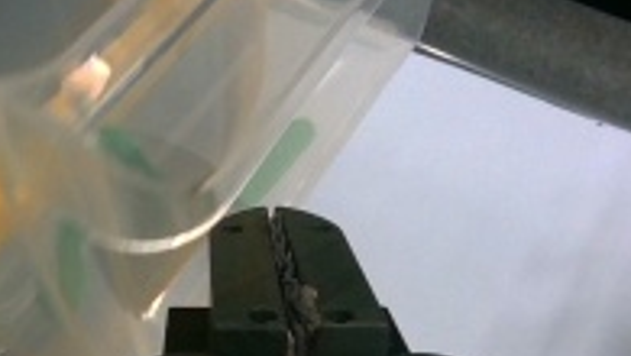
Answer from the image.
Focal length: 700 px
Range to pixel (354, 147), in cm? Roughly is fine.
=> About 44 centimeters.
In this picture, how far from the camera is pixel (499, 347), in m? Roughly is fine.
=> Roughly 0.37 meters.
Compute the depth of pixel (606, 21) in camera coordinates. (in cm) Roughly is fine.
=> That's 138 centimeters.
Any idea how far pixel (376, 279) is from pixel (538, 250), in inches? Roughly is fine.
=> Around 4 inches, point to point.
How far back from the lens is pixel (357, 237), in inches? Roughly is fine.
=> Pixel (357, 237) sits about 16 inches away.
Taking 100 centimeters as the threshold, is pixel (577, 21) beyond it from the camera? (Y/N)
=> Y.
